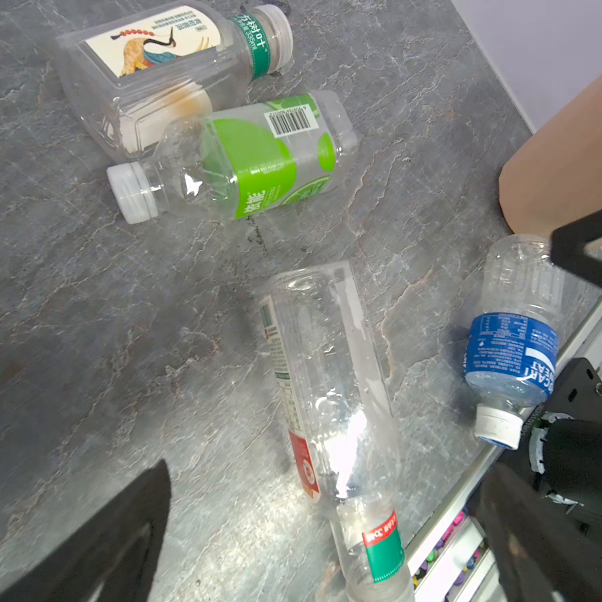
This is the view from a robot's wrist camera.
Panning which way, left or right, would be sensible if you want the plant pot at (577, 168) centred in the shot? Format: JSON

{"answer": "right"}

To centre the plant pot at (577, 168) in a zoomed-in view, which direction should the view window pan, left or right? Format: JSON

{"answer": "right"}

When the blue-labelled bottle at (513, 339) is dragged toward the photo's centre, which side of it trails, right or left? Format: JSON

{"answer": "right"}

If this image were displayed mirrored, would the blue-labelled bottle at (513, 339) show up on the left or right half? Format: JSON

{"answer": "left"}

